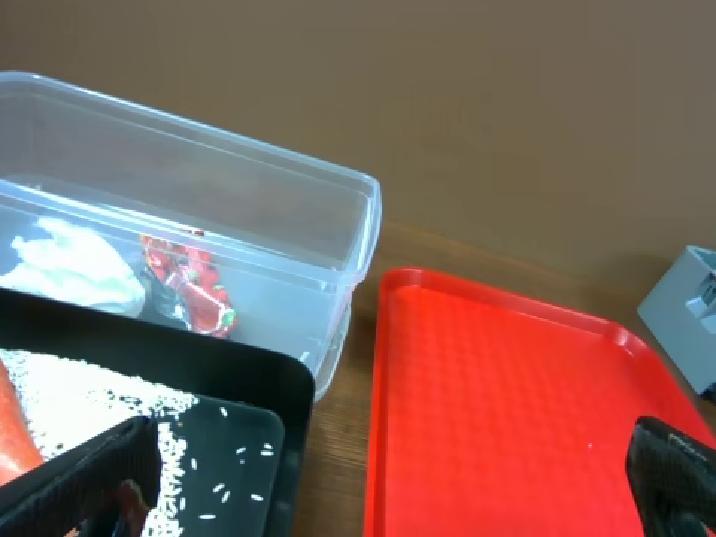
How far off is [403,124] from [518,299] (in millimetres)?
242

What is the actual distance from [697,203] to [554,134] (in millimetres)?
210

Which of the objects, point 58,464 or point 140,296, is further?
point 140,296

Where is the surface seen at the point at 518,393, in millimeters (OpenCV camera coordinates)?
(133, 103, 390)

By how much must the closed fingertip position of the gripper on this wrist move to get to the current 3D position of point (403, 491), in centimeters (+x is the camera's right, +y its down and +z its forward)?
(2.0, 9.9, 19.1)

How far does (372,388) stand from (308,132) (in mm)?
350

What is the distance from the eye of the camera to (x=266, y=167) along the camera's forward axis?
43.2cm

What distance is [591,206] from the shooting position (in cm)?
59.0

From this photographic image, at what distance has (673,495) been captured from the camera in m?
0.076

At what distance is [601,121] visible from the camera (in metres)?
0.540

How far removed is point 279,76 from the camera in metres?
0.558

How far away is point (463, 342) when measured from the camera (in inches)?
17.00

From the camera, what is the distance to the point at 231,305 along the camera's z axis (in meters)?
0.308

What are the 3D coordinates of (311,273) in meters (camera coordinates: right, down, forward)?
(-0.026, 0.003, 0.279)

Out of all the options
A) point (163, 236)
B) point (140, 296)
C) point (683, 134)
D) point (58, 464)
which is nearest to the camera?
point (58, 464)

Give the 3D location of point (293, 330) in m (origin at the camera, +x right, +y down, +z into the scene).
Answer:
(-0.040, 0.039, 0.311)

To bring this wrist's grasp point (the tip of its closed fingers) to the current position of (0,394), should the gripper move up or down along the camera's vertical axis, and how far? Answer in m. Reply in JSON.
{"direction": "down", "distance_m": 0.027}

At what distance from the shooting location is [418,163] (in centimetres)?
58.8

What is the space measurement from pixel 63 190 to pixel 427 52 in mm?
386

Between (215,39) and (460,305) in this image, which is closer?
(460,305)

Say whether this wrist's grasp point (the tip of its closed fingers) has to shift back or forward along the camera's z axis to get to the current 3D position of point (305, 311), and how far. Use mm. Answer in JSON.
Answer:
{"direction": "forward", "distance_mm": 202}

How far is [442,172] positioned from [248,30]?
0.882ft

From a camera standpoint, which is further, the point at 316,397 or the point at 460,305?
the point at 460,305

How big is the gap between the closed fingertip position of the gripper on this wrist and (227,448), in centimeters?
21.5

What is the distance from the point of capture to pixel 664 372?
453 mm

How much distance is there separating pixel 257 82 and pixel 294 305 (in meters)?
0.365

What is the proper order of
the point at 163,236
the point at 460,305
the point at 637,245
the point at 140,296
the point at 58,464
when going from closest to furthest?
the point at 58,464, the point at 163,236, the point at 140,296, the point at 460,305, the point at 637,245
